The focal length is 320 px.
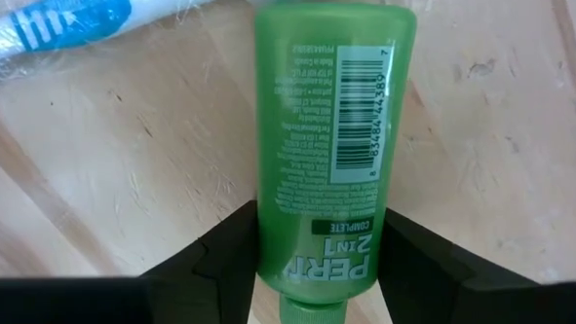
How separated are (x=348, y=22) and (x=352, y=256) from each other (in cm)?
5.7

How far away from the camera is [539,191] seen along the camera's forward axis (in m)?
0.099

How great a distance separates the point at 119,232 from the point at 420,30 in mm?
116

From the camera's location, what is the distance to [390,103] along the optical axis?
0.248 ft

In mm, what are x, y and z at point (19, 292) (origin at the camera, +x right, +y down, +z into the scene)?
(-30, 14, 34)

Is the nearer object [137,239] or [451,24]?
[451,24]

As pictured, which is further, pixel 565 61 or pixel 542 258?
pixel 542 258

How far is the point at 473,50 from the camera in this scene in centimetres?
8.6

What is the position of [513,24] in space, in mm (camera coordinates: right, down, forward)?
(60, -37, 84)

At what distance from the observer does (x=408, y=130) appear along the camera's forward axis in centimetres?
9.4

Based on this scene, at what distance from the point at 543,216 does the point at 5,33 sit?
0.545 feet

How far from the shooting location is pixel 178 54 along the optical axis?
0.293 ft

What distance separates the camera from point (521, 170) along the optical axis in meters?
0.097

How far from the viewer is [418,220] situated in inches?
4.09

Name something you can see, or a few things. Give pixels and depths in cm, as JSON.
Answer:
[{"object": "bright green bottle", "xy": [333, 130], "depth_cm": 7.4}]

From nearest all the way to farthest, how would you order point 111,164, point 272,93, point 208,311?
point 208,311, point 272,93, point 111,164

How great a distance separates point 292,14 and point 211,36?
2.9 centimetres

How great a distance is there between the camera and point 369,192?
8.0 centimetres
